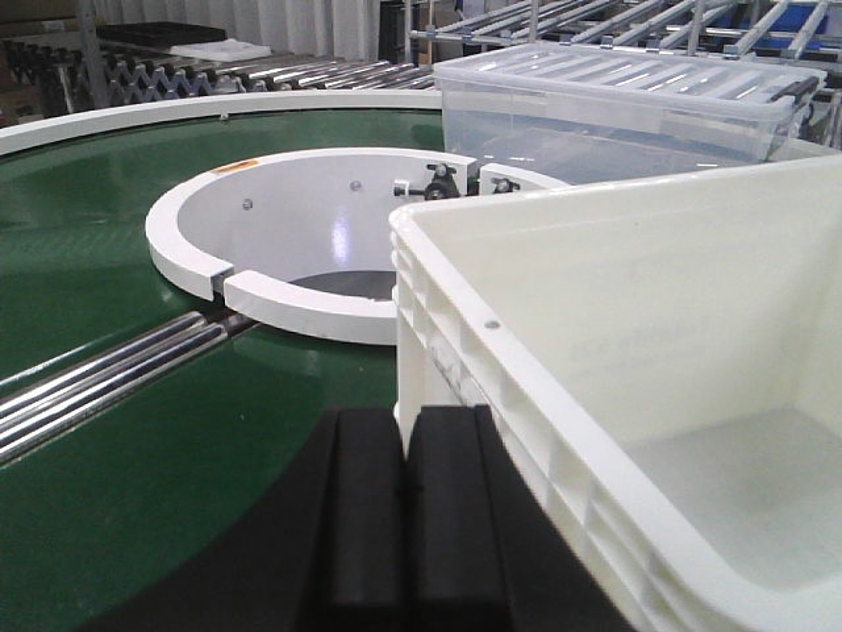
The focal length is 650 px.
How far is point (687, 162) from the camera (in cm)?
96.1
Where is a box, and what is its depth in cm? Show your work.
Pixel: (576, 115)
Edges: (443, 103), (798, 129)
Size in the image = sqrt((798 - 443)^2 + (129 - 103)^2) = 356 px
Physical size: about 55.5 cm
Depth = focal length * physical size / size in the image = 650 * 55.5 / 356 = 101.3 cm
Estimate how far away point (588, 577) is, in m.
0.077
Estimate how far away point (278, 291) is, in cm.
68.1
